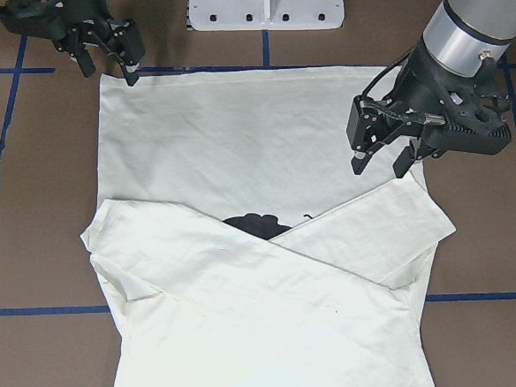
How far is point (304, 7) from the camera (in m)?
1.03
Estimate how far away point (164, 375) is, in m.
0.78
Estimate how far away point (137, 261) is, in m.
0.85
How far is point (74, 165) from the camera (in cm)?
91.3
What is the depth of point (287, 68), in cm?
100.6
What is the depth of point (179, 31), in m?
1.02
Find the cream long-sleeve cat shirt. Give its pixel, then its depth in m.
(263, 322), 0.816 m
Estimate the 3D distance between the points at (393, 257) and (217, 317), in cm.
26.0
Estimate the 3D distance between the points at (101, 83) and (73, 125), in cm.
8.4
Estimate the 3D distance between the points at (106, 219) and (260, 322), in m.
0.26
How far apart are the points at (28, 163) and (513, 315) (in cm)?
73.7
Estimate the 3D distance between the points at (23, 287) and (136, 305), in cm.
16.0
